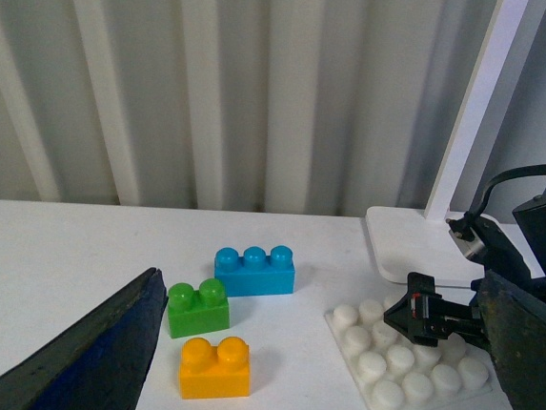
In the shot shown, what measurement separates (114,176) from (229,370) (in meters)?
0.441

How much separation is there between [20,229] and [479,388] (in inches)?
25.08

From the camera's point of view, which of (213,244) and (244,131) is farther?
(244,131)

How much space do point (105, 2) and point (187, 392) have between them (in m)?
0.498

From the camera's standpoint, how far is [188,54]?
55.4cm

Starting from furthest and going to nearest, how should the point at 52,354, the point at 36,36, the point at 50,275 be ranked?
the point at 36,36, the point at 50,275, the point at 52,354

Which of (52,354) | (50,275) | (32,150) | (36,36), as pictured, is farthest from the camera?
(32,150)

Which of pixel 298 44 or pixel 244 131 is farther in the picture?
pixel 244 131

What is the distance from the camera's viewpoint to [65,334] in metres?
0.073

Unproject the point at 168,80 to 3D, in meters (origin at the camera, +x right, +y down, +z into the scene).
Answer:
(-0.163, -0.193, 0.597)

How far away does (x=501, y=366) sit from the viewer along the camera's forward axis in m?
0.087

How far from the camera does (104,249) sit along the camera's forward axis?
1.792ft

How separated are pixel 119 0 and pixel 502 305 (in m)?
0.596

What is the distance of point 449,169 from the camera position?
0.540 metres

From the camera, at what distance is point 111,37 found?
54.0cm

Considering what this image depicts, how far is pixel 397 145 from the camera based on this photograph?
0.609 m

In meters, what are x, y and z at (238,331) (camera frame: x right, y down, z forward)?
(-0.038, 0.142, 0.426)

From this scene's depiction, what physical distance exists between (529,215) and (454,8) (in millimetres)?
408

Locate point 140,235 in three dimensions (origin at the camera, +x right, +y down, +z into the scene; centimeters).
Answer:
(-20.1, 4.6, 58.0)

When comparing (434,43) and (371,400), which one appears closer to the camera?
(371,400)

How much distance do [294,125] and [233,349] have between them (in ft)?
1.208

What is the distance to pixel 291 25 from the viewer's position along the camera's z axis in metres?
0.525

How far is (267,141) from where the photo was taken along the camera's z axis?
638 mm
